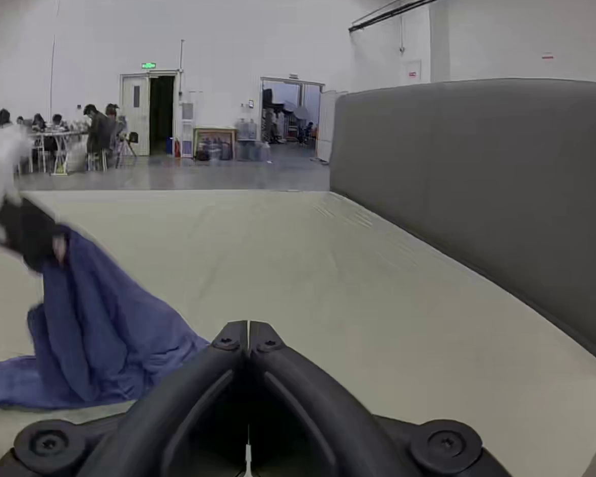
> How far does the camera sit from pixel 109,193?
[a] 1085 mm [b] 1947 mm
[a] 1085 mm
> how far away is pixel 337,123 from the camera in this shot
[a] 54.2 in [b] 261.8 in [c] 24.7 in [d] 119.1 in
[a] 54.2 in
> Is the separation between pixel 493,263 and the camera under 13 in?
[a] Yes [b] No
[b] No
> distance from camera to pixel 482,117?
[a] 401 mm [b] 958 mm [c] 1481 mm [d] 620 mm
[d] 620 mm
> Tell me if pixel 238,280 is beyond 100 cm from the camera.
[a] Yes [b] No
[b] No
